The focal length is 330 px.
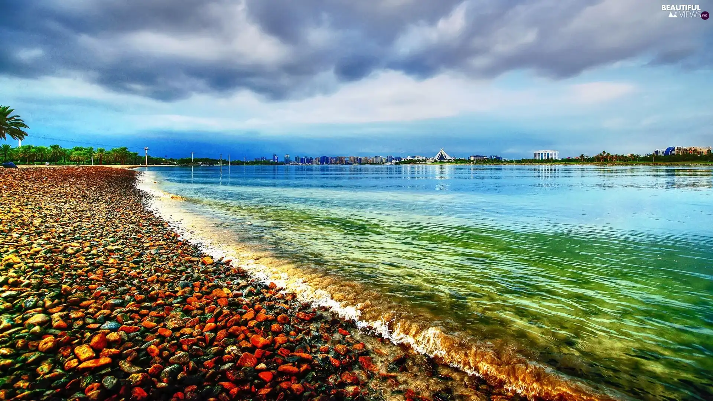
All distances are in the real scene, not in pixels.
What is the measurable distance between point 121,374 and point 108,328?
174 centimetres

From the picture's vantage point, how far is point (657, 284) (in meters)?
10.8

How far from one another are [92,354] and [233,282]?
474 cm

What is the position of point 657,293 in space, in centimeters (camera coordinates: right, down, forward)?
(905, 280, 1004)

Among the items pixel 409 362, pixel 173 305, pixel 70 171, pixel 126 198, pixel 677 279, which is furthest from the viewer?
pixel 70 171

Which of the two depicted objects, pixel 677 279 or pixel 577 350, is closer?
pixel 577 350

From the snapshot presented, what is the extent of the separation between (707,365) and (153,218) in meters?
25.5

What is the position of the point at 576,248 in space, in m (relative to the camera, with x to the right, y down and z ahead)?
(10.08, 2.22, 15.30)

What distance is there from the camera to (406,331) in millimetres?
7492

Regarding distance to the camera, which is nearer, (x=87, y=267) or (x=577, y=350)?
(x=577, y=350)

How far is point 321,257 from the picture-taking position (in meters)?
13.7

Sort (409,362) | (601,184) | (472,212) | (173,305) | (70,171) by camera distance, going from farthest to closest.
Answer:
(70,171), (601,184), (472,212), (173,305), (409,362)

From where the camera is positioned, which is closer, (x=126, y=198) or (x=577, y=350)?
(x=577, y=350)

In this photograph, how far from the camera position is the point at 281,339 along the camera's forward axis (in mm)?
6406

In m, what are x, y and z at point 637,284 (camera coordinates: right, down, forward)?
(9.02, 2.70, 10.71)

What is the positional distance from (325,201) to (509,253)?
1021 inches

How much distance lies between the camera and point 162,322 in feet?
22.3

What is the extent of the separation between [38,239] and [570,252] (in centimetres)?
2250

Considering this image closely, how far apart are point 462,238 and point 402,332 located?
10719 mm

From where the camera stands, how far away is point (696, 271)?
12.2 metres

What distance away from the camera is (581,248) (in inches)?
605

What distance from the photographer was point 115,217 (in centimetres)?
2148

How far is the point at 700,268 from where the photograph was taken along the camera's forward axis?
494 inches
